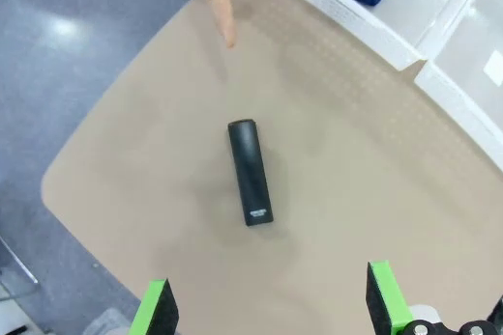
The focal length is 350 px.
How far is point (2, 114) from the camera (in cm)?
138.4
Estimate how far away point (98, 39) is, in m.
1.385
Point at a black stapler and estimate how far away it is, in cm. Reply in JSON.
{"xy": [251, 174], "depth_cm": 35.8}
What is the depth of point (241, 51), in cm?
41.8
